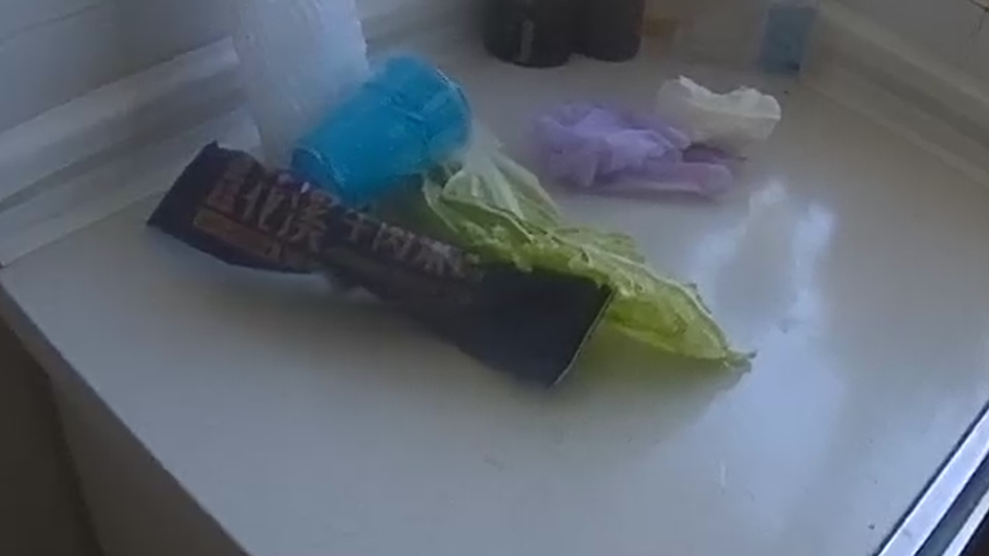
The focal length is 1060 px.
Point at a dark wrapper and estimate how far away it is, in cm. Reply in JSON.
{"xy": [377, 264], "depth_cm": 49.1}
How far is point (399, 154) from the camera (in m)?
0.550
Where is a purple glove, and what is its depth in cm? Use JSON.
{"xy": [625, 153], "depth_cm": 60.5}
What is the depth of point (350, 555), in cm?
42.3
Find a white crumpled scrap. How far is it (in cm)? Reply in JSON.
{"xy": [717, 110], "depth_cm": 62.9}
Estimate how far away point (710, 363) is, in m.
0.523
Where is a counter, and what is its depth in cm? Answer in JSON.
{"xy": [559, 549], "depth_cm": 43.6}
